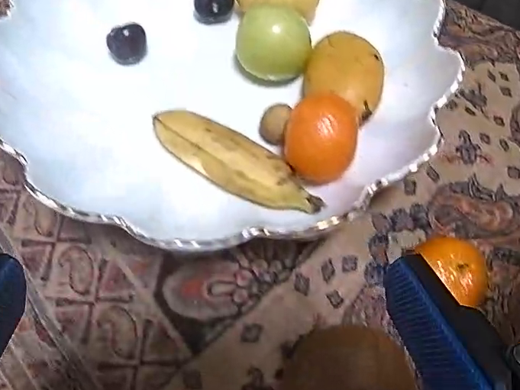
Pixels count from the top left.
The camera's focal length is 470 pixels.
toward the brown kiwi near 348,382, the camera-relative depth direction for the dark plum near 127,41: closer
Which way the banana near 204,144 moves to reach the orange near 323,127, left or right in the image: right.
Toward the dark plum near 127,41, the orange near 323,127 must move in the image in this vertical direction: up.
